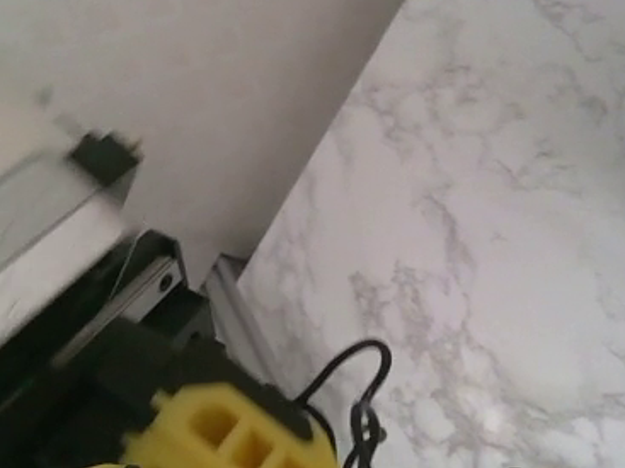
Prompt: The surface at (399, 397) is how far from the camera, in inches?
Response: About 19 inches

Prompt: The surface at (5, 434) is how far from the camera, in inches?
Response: About 6 inches

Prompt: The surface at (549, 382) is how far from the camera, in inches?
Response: About 15 inches

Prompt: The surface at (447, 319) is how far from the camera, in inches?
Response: About 18 inches

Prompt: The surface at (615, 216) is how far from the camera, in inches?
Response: About 15 inches

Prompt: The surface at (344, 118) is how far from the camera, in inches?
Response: About 26 inches

